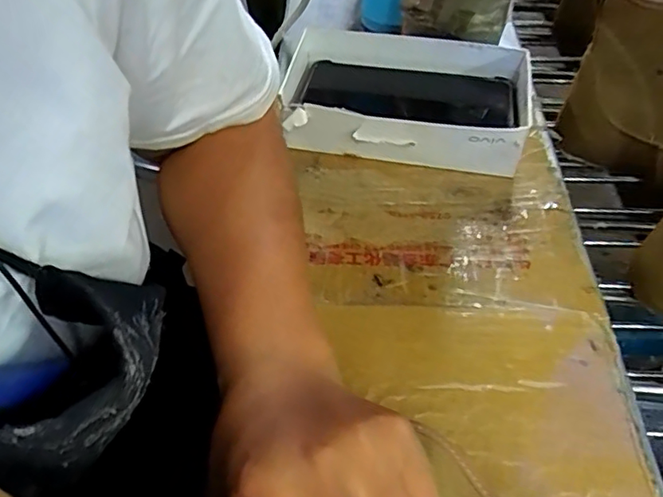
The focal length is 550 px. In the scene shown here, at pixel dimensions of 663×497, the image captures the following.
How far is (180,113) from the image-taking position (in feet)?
0.947

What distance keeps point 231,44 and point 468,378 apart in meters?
0.224

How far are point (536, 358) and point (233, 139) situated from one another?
222 mm

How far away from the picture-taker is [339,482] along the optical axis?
18.7 cm

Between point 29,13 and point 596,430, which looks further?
point 596,430

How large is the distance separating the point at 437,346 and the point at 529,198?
15.4 cm

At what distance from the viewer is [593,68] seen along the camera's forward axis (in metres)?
0.457

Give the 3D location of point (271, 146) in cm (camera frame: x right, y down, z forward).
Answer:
(-3.7, -6.3, 34.4)

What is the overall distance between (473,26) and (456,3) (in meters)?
0.023

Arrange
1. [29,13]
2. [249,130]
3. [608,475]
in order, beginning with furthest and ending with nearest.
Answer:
[249,130] > [608,475] > [29,13]

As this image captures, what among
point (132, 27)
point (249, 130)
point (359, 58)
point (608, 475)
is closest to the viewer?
point (132, 27)

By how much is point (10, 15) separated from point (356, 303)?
0.248 meters

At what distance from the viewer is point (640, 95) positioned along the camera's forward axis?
43.8 centimetres

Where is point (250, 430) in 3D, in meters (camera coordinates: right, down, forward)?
(-0.031, 0.069, 0.211)

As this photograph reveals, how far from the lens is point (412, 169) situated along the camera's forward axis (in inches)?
17.16

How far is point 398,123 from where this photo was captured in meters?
0.397

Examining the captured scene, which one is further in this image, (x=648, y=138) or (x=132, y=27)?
(x=648, y=138)

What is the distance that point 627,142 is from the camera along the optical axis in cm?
44.4

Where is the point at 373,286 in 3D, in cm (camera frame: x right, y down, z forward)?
(2.8, 2.5, 36.8)

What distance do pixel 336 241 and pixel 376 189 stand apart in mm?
60

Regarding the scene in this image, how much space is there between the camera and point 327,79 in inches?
19.50

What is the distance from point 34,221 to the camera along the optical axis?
0.189 meters

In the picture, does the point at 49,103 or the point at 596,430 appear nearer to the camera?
the point at 49,103
